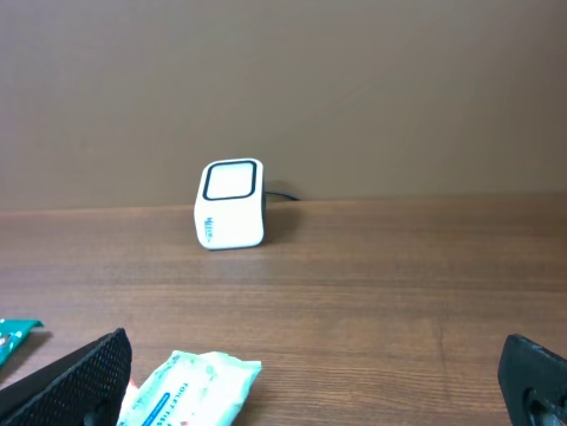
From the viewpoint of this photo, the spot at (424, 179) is 0.59 meters away.
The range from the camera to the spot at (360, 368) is 0.32 meters.
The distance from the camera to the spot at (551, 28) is 0.47 meters.
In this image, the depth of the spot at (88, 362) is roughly 0.08 meters.
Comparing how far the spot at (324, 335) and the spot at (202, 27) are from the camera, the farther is the spot at (202, 27).
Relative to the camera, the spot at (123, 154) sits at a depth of 0.67 meters.
